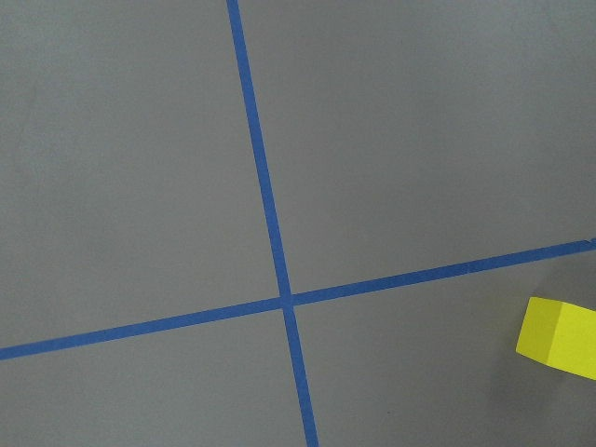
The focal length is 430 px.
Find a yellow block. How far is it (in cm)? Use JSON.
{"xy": [557, 335], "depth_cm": 32.3}
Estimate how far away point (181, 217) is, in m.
0.39
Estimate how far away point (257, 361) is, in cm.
37.8
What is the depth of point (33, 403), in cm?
38.1
